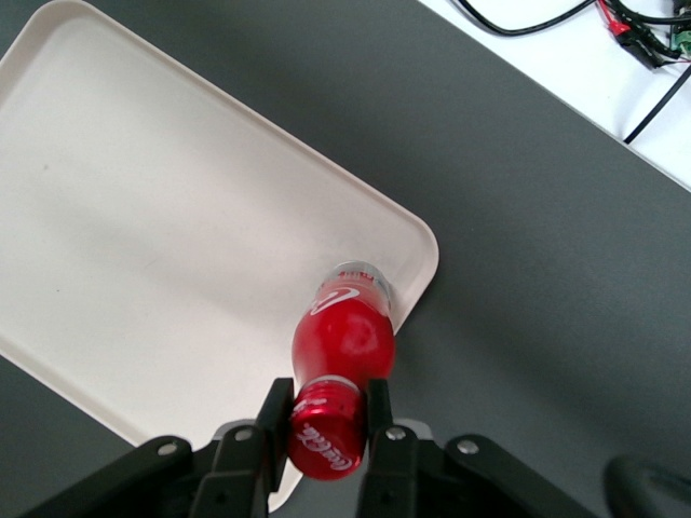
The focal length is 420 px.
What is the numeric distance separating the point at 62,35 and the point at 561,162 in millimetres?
419

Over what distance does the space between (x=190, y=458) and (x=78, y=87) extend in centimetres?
34.9

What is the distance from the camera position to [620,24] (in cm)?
34.0

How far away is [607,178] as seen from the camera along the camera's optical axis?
33.2 cm

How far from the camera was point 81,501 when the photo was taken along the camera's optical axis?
0.278 ft

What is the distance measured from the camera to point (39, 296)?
33.1 centimetres

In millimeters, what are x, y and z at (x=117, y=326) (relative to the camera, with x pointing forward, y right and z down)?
(330, -186, 54)

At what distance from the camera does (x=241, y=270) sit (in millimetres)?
331

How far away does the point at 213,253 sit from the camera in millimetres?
332

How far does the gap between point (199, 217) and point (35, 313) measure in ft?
0.50

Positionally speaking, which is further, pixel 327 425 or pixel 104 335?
pixel 104 335

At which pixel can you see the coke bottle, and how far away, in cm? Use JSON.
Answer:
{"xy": [342, 346], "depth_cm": 17.1}

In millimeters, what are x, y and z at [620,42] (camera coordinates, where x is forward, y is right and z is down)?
(341, 223, -180)

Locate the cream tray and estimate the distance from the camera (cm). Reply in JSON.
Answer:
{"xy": [162, 248], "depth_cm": 33.2}

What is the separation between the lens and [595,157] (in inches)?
13.10

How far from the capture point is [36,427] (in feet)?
1.08

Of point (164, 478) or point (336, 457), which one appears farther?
point (336, 457)

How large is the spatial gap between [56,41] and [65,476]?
35.1cm
